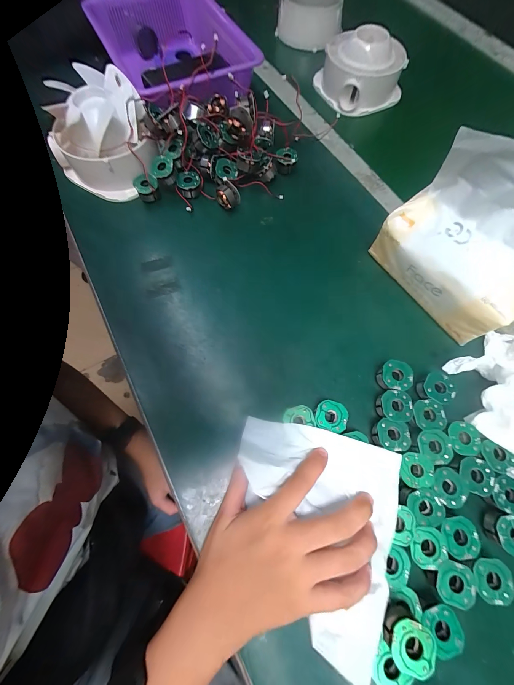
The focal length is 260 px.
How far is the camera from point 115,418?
1.323 feet

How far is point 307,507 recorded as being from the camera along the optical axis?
22.1cm

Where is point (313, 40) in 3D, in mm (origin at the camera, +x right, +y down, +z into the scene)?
(129, -685, 583)

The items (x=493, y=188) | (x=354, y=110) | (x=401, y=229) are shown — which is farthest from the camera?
(x=354, y=110)

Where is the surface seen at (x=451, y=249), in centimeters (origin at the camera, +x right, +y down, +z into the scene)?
(19.1, -9.2, 25.3)

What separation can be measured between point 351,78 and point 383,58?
6.6 cm

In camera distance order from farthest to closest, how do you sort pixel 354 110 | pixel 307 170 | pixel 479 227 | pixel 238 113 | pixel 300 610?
pixel 354 110 > pixel 307 170 > pixel 238 113 > pixel 479 227 > pixel 300 610

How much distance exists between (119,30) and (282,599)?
0.852 meters

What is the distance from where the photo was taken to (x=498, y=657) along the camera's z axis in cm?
20.9

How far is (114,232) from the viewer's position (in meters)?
0.374

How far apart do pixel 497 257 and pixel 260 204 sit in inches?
11.12

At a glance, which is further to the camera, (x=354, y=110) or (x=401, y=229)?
(x=354, y=110)

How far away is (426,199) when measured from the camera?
0.888 feet

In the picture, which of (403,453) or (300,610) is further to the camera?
(403,453)

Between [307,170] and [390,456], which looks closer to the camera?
[390,456]

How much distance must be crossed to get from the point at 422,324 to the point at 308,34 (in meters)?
0.707

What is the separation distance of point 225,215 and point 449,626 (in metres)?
0.475

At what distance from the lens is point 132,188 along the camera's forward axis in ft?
1.201

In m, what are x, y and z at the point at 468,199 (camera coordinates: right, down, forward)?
(0.199, -0.134, 0.241)

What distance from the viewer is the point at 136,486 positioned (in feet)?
1.277

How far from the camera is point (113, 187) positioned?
367 millimetres

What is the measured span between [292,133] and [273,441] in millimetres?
445

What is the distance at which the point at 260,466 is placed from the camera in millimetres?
224
